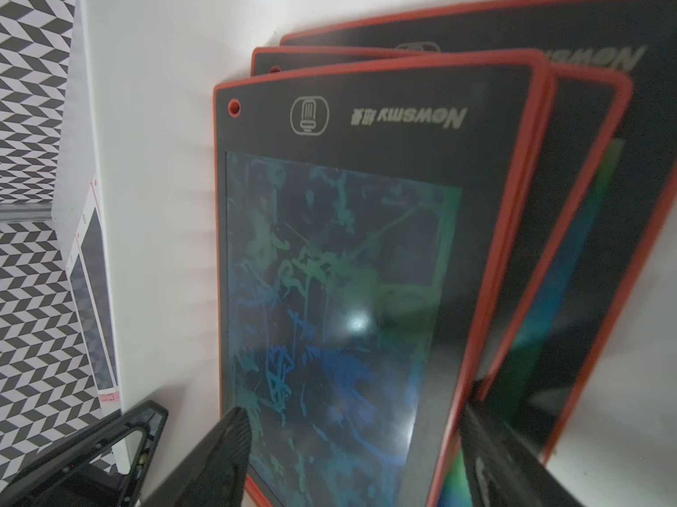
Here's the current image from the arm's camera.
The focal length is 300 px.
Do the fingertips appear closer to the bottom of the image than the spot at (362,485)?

no

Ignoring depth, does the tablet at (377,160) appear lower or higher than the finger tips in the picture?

higher

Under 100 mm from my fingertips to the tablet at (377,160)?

yes

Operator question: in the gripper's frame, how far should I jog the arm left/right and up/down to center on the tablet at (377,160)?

15 mm to the right, then 71 mm up

